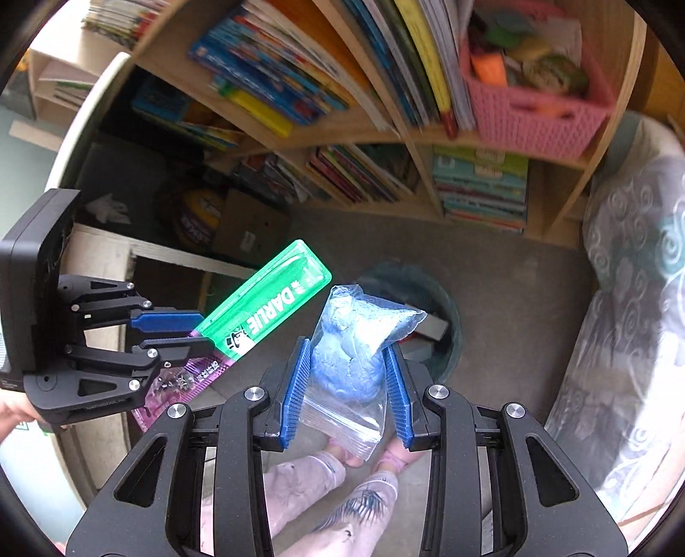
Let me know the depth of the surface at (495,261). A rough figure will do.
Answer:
around 61 cm
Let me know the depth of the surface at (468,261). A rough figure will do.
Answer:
around 64 cm
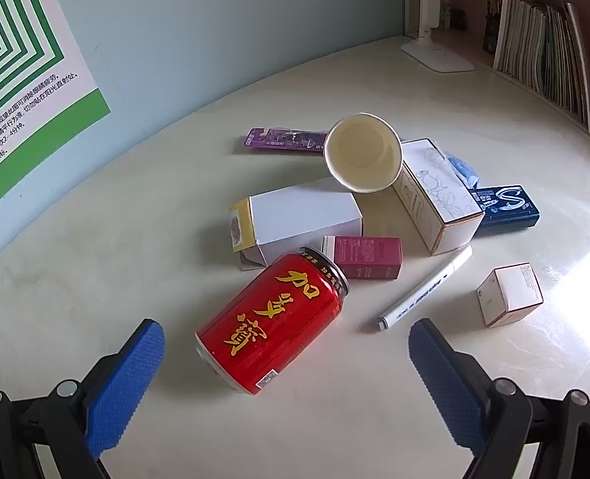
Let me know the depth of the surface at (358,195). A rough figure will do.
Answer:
around 32 cm
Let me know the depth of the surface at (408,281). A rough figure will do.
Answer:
around 26 cm
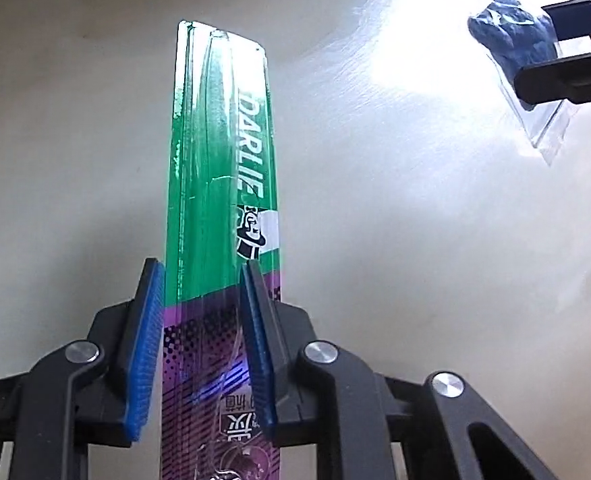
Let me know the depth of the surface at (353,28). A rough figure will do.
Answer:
around 24 cm
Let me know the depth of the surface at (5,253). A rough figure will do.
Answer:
around 16 cm
